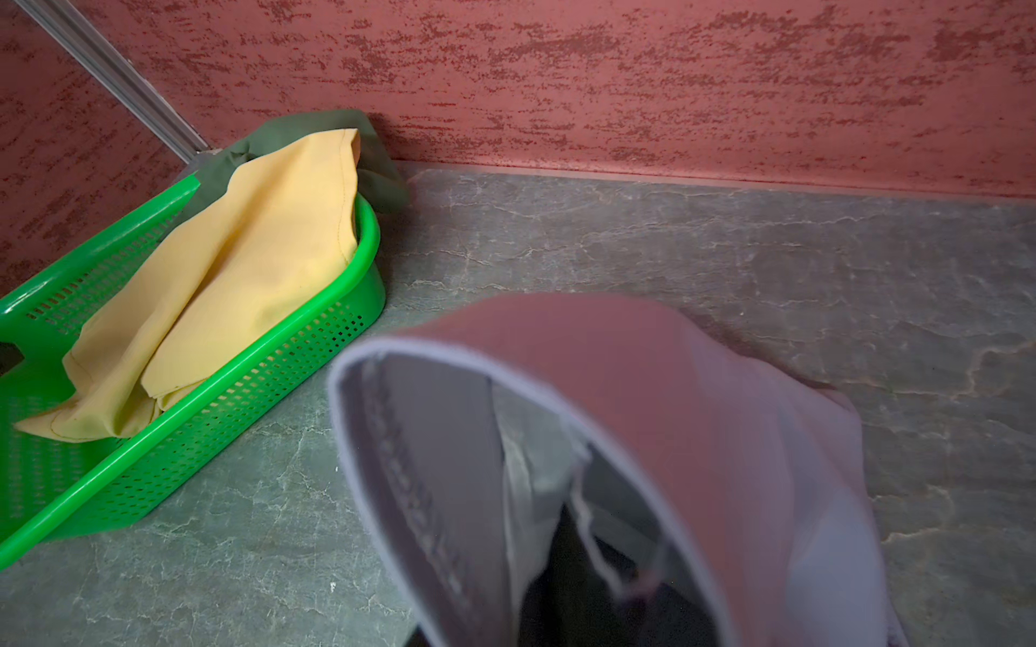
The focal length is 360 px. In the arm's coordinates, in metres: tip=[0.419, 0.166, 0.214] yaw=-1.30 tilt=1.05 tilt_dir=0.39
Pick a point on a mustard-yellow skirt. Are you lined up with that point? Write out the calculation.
Mustard-yellow skirt: pixel (253, 241)
Where the gripper would land if lowered straight down: (566, 551)
Gap right in the picture ≈ -0.282 m
Gap up in the picture ≈ 0.236 m
Picture right, in the arm's axes = (cos(yaw), sin(yaw)) = (cos(-1.30), sin(-1.30)) = (0.267, -0.964)
Picture up, in the arm's axes = (-sin(yaw), cos(yaw)) = (0.964, 0.267)
Move = gap right × picture right + gap up × picture up = -0.282 × (0.267, -0.964) + 0.236 × (0.964, 0.267) = (0.152, 0.335) m
New position = tip + move = (0.419, 0.166) + (0.152, 0.335) = (0.571, 0.501) m
Length of the move = √(0.152² + 0.335²) = 0.368 m
Lined up (within 0.02 m)? 0.368 ≥ 0.02, so no
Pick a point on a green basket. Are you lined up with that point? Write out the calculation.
Green basket: pixel (225, 403)
Where the gripper would land if lowered straight down: (566, 551)
Gap right in the picture ≈ -0.273 m
Gap up in the picture ≈ 0.094 m
Picture right, in the arm's axes = (cos(yaw), sin(yaw)) = (cos(-1.30), sin(-1.30)) = (0.267, -0.964)
Picture up, in the arm's axes = (-sin(yaw), cos(yaw)) = (0.964, 0.267)
Move = gap right × picture right + gap up × picture up = -0.273 × (0.267, -0.964) + 0.094 × (0.964, 0.267) = (0.018, 0.288) m
New position = tip + move = (0.419, 0.166) + (0.018, 0.288) = (0.437, 0.454) m
Length of the move = √(0.018² + 0.288²) = 0.289 m
Lined up (within 0.02 m)? 0.289 ≥ 0.02, so no
